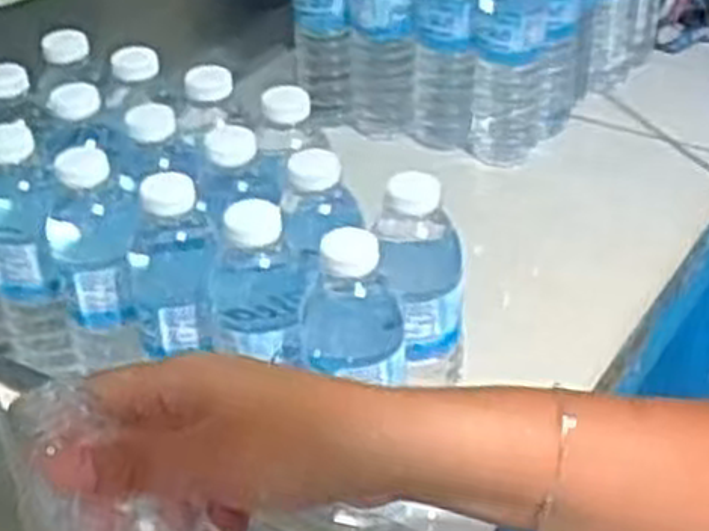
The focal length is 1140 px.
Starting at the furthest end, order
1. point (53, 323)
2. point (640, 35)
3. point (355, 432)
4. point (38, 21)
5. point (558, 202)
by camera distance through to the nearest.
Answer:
point (640, 35)
point (558, 202)
point (38, 21)
point (53, 323)
point (355, 432)

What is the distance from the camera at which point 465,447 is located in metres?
0.384

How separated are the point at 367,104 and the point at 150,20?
0.262 meters

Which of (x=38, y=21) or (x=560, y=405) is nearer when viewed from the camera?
(x=560, y=405)

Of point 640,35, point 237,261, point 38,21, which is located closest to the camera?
point 237,261

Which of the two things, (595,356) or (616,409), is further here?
(595,356)

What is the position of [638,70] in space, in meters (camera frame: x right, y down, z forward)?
(0.294, -0.200, 1.192)

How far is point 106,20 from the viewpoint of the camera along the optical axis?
1.193m

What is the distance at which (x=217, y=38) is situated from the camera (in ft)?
4.033

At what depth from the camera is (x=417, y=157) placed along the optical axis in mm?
1096

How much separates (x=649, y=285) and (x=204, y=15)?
53.6cm

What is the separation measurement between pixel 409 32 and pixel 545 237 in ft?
0.765

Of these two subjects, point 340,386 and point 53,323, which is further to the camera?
point 53,323

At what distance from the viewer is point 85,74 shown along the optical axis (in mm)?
844

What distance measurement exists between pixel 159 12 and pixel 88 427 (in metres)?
0.872

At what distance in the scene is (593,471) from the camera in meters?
0.386

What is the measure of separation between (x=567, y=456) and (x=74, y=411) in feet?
0.569

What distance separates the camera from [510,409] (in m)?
0.391

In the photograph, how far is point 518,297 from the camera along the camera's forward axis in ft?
3.763

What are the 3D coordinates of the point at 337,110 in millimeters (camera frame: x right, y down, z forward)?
(-16, -147, 1116)

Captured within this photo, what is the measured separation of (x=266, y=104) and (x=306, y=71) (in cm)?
36.7

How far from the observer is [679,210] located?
1.084 meters

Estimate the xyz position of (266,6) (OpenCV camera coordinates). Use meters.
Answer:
(-0.091, -0.266, 1.219)
